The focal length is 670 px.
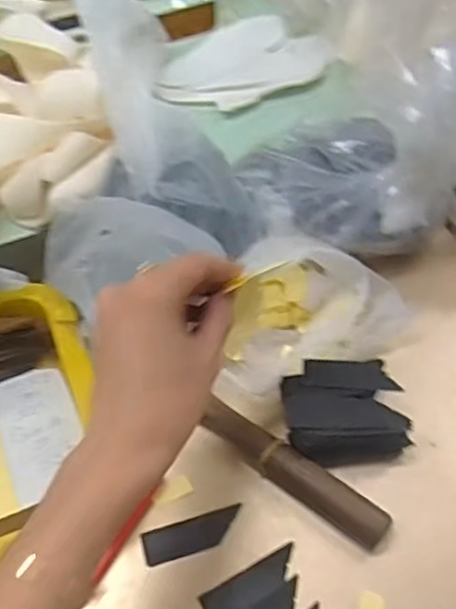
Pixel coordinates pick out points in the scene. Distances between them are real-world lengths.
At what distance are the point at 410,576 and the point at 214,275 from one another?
0.218 m

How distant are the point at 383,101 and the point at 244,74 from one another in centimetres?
20.6

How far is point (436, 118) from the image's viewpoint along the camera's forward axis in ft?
1.493

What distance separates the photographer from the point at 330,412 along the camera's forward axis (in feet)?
1.423

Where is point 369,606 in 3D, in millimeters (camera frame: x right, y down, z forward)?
(85, 181, 383)

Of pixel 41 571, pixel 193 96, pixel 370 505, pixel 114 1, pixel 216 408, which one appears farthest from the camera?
pixel 193 96

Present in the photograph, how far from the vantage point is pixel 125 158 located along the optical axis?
0.522m

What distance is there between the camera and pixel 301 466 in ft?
1.393

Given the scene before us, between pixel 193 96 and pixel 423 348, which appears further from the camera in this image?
pixel 193 96

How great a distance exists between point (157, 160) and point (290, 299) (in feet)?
0.485

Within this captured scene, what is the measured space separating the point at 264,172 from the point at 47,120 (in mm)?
173

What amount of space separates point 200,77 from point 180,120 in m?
0.110

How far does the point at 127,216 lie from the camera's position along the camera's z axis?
0.477 m

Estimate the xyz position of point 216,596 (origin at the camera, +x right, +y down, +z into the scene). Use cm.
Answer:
(-0.7, 17.7, 39.2)

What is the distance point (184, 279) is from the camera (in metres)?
0.338

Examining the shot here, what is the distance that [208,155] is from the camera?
526 mm

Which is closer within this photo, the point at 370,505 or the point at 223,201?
the point at 370,505

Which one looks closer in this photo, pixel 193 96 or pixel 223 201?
pixel 223 201

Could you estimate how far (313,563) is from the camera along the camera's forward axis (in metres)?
0.399

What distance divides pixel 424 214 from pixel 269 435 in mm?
211

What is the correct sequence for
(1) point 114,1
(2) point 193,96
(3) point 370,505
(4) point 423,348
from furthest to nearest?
(2) point 193,96, (1) point 114,1, (4) point 423,348, (3) point 370,505

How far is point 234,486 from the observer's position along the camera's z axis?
1.415ft

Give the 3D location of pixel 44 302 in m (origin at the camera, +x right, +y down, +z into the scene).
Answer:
(-0.131, -0.001, 0.484)
